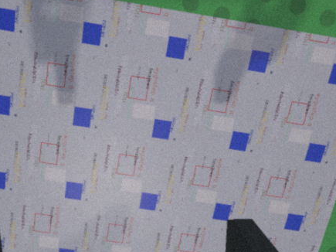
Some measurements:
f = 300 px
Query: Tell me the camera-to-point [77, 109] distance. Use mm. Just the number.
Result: 201
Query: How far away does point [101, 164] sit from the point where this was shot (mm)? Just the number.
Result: 212
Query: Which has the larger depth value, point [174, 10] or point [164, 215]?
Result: point [164, 215]
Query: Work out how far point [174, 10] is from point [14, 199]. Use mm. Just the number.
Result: 173
